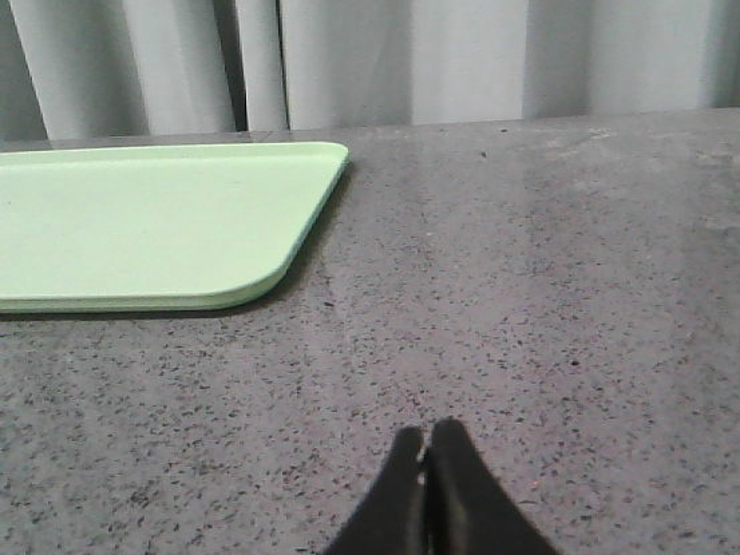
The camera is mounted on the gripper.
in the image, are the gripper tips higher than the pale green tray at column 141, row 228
no

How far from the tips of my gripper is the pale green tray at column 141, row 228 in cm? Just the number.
36.3

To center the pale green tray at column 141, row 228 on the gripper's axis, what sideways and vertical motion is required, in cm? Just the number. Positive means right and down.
(-18.5, 3.8)

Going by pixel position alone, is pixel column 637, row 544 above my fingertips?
no

